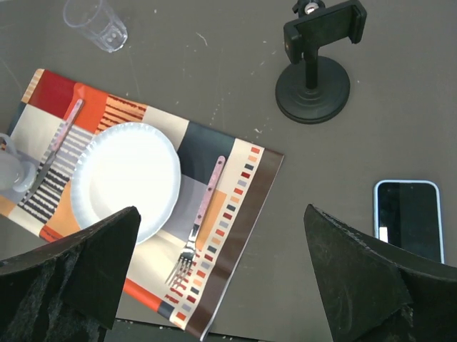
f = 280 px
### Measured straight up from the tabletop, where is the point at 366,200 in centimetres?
0.0 centimeters

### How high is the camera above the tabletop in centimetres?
42.7 centimeters

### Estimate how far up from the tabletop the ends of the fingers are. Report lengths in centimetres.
28.4 centimeters

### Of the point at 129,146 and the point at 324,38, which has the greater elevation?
the point at 324,38

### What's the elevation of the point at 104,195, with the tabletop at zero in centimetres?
2.0 centimeters

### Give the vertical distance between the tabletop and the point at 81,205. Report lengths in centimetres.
3.7 centimeters

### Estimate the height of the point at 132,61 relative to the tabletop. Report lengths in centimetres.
0.0 centimeters

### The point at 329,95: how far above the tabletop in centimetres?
1.8 centimeters

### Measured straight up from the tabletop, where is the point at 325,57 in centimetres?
1.6 centimeters

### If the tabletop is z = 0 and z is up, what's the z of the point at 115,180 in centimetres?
1.8 centimeters

